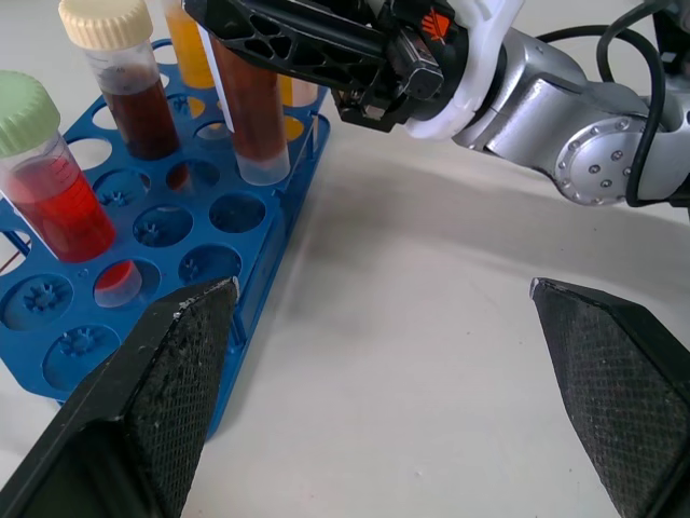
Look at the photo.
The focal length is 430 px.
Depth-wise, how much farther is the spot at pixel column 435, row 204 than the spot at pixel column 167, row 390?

~0.224 m

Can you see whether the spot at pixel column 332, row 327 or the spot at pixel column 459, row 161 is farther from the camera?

the spot at pixel column 459, row 161

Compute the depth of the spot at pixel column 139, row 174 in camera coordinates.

~0.230 m

